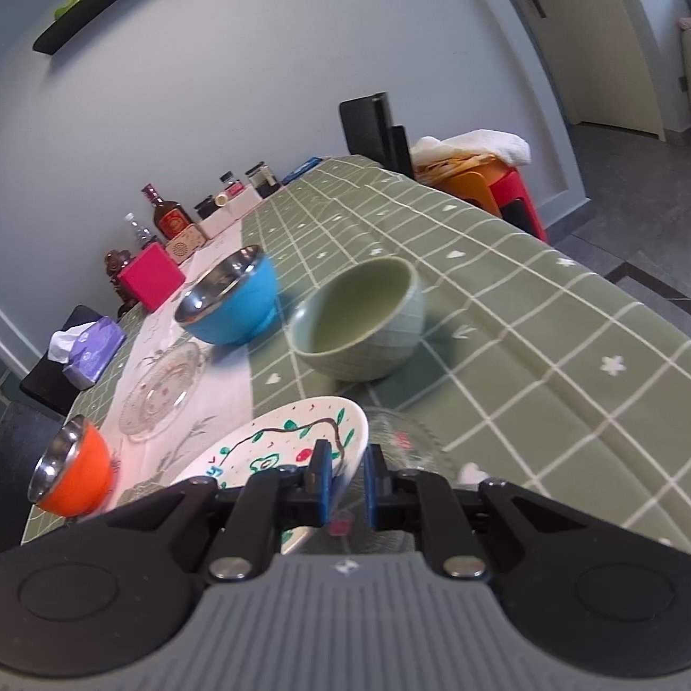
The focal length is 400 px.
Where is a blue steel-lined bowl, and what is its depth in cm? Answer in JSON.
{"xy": [229, 305], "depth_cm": 38.9}
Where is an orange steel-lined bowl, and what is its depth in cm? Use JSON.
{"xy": [73, 476], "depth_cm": 33.2}
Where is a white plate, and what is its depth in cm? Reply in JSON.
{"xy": [279, 437], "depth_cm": 19.3}
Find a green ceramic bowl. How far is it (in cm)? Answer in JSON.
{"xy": [344, 315], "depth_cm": 31.5}
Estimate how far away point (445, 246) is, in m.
0.365
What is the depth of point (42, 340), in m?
1.182
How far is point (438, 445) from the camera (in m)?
0.217
